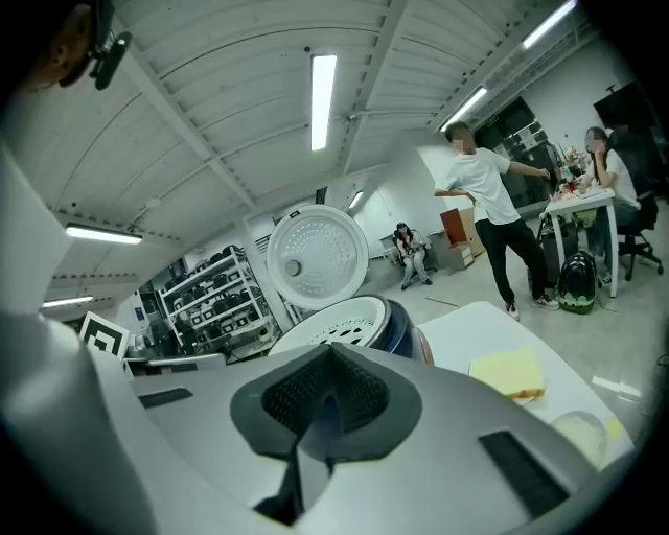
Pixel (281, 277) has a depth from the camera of 0.4 m.
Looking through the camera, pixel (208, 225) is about 2.7 m away.
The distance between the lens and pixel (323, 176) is 3.1 m.
